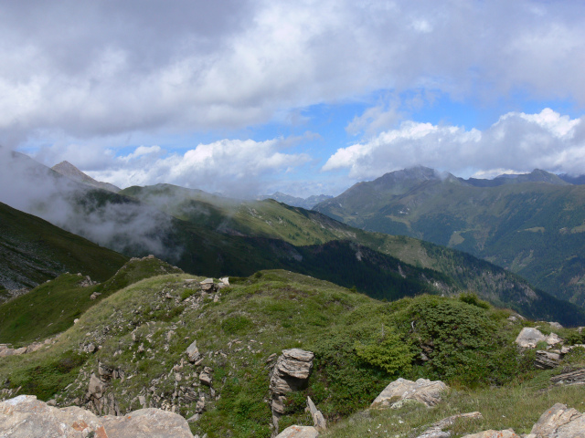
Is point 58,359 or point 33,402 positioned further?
point 58,359

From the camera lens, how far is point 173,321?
88.6 feet

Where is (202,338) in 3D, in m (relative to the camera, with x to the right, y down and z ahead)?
(-6.98, 9.31, 22.98)

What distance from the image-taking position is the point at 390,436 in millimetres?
9641

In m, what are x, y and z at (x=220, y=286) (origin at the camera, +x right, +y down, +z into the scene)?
(-7.60, 7.12, 31.44)

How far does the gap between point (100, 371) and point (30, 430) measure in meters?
16.5

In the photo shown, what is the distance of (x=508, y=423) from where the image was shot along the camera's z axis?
8.50 metres

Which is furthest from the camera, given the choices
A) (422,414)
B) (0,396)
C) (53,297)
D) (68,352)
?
(53,297)

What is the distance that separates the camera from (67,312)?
57500 millimetres

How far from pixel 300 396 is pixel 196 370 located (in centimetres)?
809

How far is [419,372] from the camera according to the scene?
1628 cm

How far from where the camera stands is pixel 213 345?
21922 millimetres

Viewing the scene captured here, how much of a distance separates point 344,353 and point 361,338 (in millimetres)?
1647

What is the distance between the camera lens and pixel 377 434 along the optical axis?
10.0 meters

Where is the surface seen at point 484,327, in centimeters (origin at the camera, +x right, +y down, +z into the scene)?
(1142, 643, 1761)

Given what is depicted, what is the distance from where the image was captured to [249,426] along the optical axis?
16.2 metres

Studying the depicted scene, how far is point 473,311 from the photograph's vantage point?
18.8 m

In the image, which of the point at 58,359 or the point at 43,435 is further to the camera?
the point at 58,359

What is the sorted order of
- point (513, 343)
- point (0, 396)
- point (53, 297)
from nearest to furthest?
point (513, 343) < point (0, 396) < point (53, 297)

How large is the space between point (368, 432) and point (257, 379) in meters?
9.62

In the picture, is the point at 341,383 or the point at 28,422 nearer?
the point at 28,422

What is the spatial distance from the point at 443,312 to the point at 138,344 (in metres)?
23.7

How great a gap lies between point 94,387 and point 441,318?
25106 millimetres
